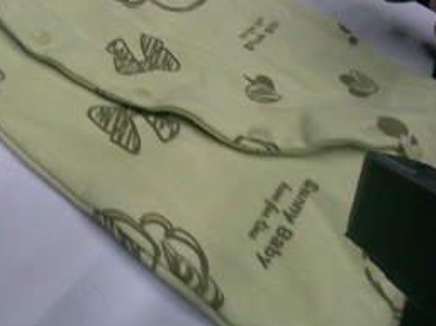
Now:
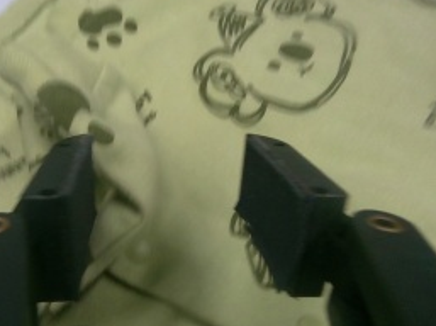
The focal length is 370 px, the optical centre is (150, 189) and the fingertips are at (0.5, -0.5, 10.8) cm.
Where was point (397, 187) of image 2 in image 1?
[214, 56]
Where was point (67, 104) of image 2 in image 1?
out of view
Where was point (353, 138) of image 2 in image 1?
[197, 30]
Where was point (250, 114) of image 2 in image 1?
[134, 1]
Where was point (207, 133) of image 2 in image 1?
[105, 4]
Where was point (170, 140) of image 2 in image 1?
[76, 0]
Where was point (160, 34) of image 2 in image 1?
out of view
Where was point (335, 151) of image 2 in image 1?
[183, 33]
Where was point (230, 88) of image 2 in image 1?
out of view
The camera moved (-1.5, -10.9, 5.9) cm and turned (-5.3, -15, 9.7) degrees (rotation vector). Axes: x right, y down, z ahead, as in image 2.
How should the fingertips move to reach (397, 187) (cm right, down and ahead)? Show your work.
In image 1: (214, 56)
Lens distortion: small
Without the rotation = (214, 56) rotated by (5.3, 15, -9.7) degrees = (295, -15)
Parallax in y = -15 - 187 = -202 px
Pixels from centre = -15 - 189 = -204 px
Depth = (focal length * move down - pixels from centre * move ahead) / parallax = (370 * (-10.9) - (-204) * 5.9) / (-202) = (-4033 - (-1203.6)) / (-202) = -2829.4 / (-202) = 14.0 cm
Right of the camera: about 9.5 cm
Down from the camera: about -0.1 cm
Offset = (right, down, depth) - fingertips = (9.5, -0.1, 14.0) - (0.5, -0.5, 10.8) = (9.0, 0.4, 3.2) cm
Between the fingers? no
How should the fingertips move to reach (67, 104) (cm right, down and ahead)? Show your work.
In image 1: out of view, so can't triangulate
Depth: about 12.9 cm
Right of the camera = (x - centre x) * depth / focal length = (67 - 150) * 12.9 / 370 = -2.9 cm
Down from the camera = (y - centre y) * depth / focal length = (104 - 189) * 12.9 / 370 = -3.0 cm
Offset = (right, down, depth) - fingertips = (-2.9, -3.0, 12.9) - (0.5, -0.5, 10.8) = (-3.4, -2.5, 2.1) cm
Between the fingers? no
